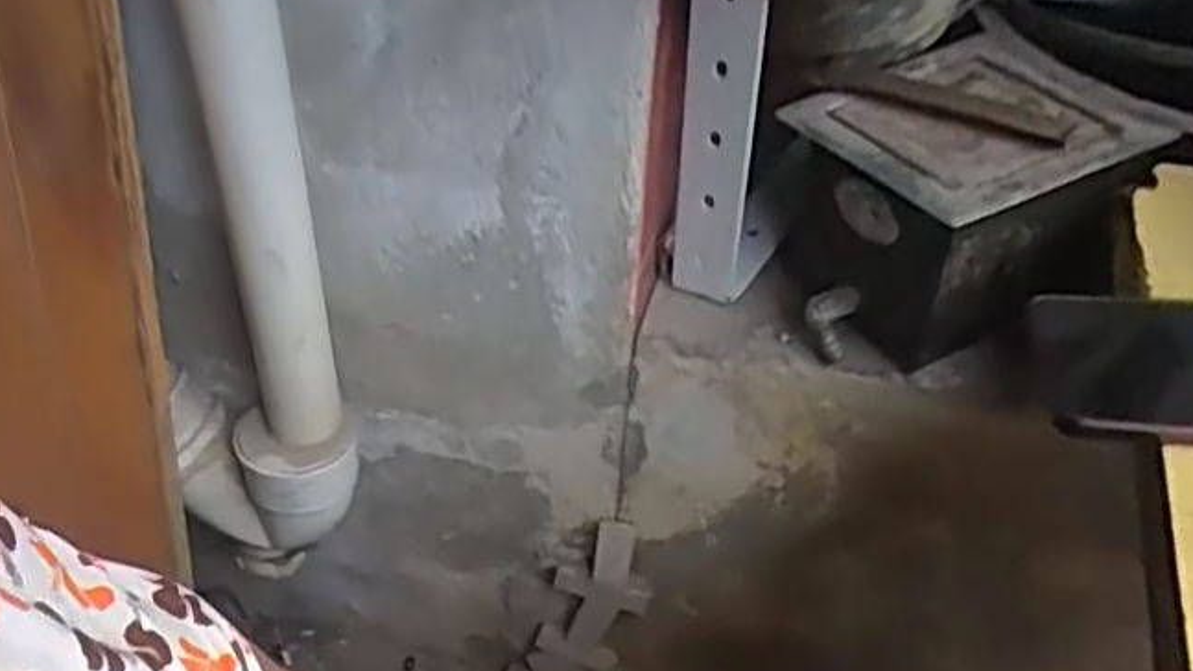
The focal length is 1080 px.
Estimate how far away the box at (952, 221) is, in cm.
59.3
